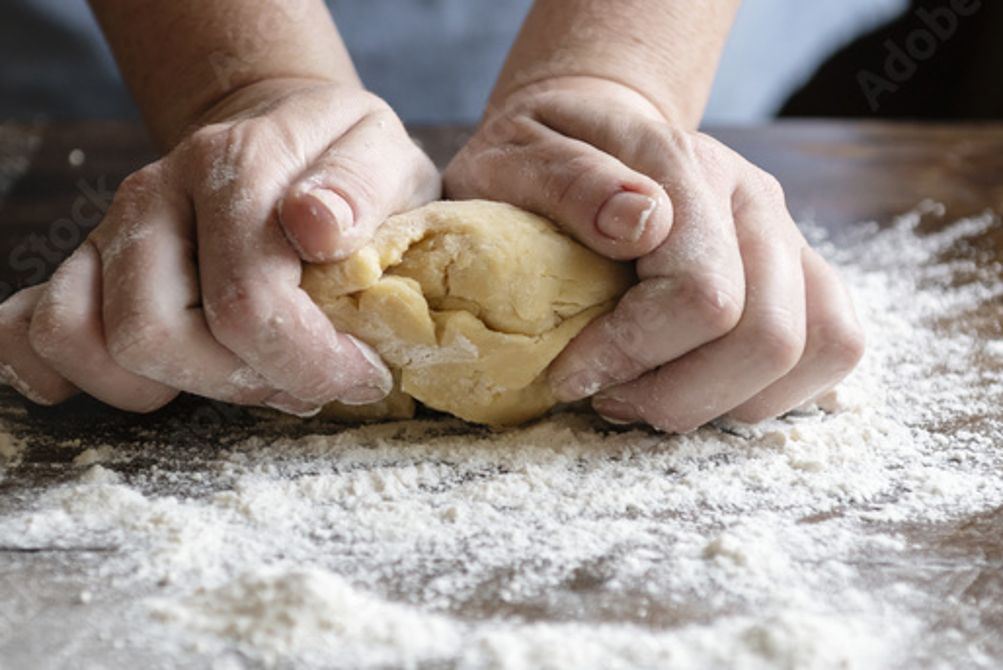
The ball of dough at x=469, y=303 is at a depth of 73.1 centimetres.
